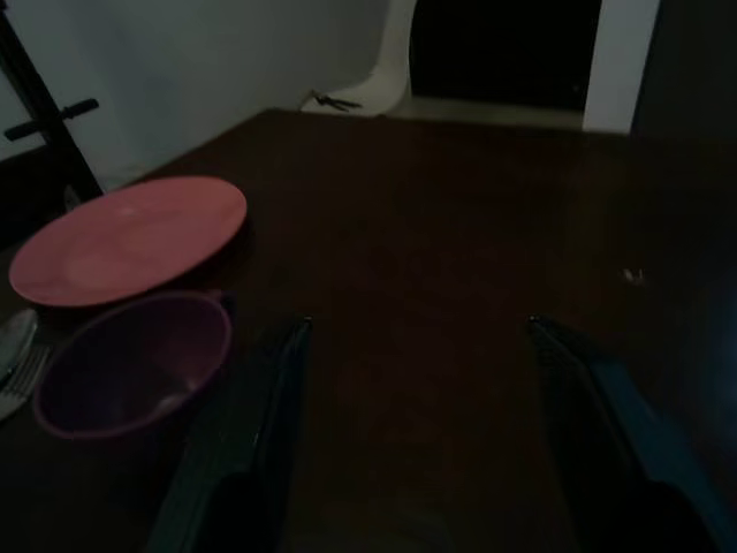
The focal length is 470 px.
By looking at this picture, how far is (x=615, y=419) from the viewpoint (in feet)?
0.231

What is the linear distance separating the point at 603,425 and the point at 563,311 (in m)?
0.227

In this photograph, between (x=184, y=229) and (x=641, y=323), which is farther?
(x=184, y=229)

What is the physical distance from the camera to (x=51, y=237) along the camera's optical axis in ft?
1.460

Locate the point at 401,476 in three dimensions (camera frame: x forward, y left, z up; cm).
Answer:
(20.5, -1.5, -9.1)

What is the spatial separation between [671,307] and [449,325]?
0.133 meters

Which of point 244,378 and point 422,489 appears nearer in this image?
point 244,378

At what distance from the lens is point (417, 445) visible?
21.8 centimetres

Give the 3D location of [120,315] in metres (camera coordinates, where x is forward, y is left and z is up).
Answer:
(0.249, 0.133, -0.024)

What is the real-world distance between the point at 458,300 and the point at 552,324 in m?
0.207

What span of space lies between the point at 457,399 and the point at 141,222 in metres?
0.371

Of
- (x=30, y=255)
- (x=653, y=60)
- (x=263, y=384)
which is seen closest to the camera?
(x=263, y=384)

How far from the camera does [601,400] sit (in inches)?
2.91

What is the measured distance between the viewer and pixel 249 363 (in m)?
0.078

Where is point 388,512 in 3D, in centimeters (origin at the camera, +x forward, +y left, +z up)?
(19.3, -0.9, -10.1)

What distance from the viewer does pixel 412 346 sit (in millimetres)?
273

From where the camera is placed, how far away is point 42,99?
3.924ft

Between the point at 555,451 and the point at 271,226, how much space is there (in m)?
0.355

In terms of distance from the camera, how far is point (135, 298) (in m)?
0.345

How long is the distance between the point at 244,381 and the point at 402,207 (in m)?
0.350

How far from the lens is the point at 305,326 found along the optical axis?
9.2cm

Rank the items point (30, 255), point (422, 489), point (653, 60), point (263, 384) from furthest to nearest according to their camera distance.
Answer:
point (653, 60), point (30, 255), point (422, 489), point (263, 384)
